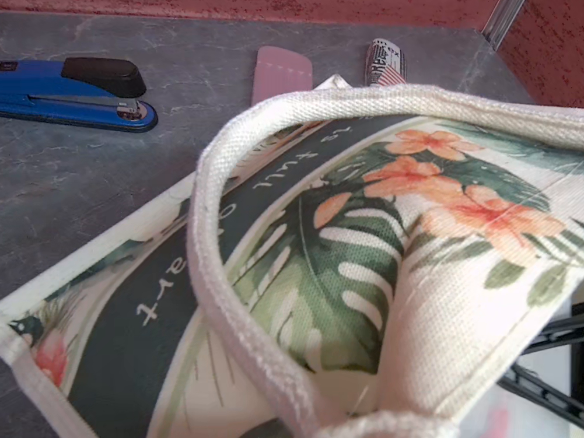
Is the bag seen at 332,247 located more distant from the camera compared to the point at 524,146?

No

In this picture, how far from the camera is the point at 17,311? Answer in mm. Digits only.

189

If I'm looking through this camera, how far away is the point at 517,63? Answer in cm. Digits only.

78.3

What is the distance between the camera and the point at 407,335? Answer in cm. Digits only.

8.6

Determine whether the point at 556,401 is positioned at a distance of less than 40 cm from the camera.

Yes

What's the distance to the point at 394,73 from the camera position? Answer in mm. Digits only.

566

